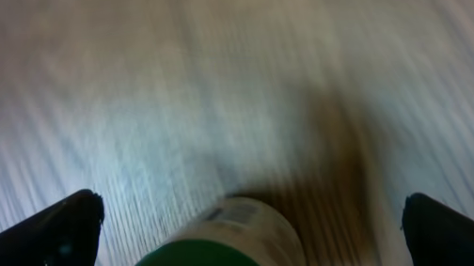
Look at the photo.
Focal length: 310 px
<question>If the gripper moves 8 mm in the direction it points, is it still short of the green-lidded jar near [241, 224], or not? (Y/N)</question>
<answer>Y.</answer>
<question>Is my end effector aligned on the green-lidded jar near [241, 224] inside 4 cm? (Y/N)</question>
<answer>Y.</answer>
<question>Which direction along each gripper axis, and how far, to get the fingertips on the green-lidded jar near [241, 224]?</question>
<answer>Left by 7 mm, then down by 28 mm, then forward by 19 mm.</answer>
